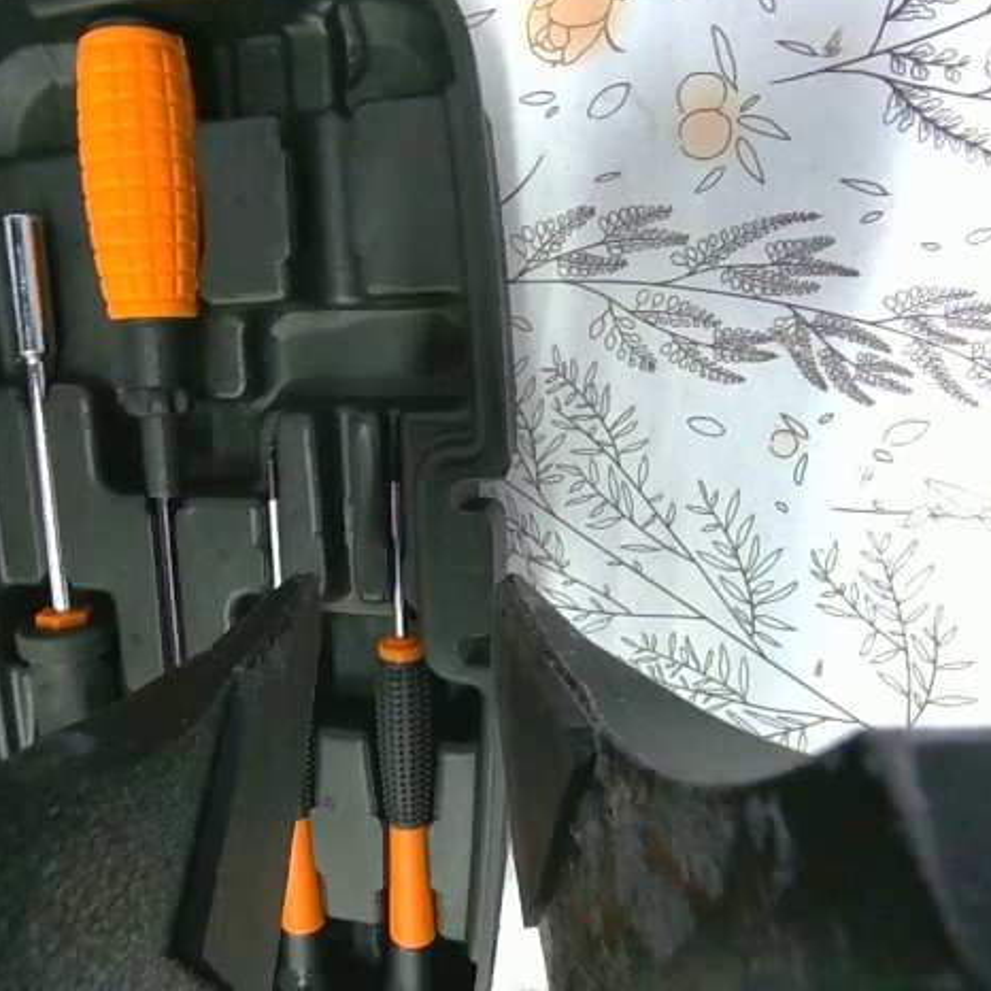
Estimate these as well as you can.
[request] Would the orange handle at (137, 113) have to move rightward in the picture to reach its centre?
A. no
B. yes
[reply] B.
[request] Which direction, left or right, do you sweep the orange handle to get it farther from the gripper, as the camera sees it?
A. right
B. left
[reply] B.
